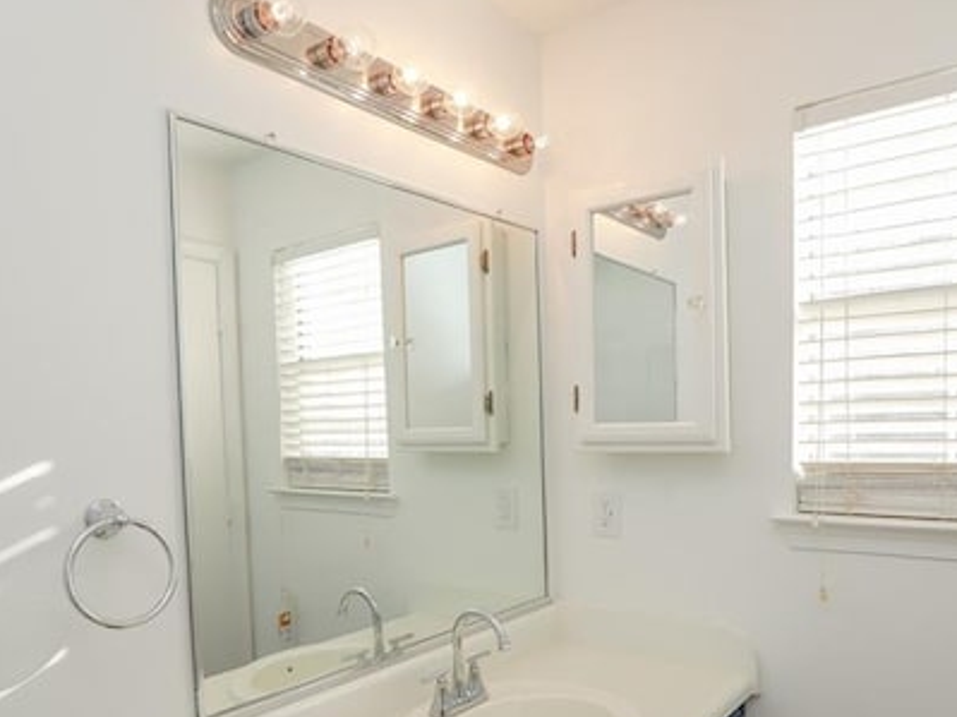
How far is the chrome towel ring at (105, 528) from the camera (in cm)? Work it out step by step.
Edge pixels: (112, 501), (112, 630)
Real size ~ 19.1 cm
Size in the image = 630 - 501 = 129 px
Focal length ~ 730 px
Distance = focal length * real size / size in the image = 730 * 19.1 / 129 = 108.1 cm
